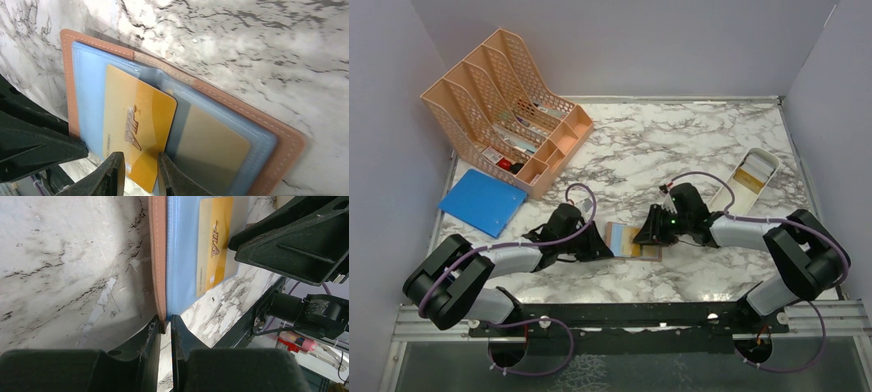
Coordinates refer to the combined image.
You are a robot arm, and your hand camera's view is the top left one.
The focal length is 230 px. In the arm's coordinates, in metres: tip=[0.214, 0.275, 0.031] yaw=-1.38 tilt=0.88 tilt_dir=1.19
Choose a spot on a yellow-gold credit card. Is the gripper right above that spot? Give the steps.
Yellow-gold credit card: pixel (134, 121)
Where the gripper would land: (152, 151)
Offset right in the picture ≈ -0.014 m
Offset up in the picture ≈ 0.018 m
Picture right, in the arm's axes = (cos(yaw), sin(yaw)) = (cos(-1.38), sin(-1.38)) = (0.190, -0.982)
Picture up, in the arm's axes = (-sin(yaw), cos(yaw)) = (0.982, 0.190)
Move = offset right × picture right + offset up × picture up = -0.014 × (0.190, -0.982) + 0.018 × (0.982, 0.190) = (0.015, 0.017) m
Goal = tip + move = (0.214, 0.275) + (0.015, 0.017) = (0.229, 0.292) m
Length of the move = √(0.015² + 0.017²) = 0.023 m
Lined up (within 0.02 m)? 0.023 ≥ 0.02, so no
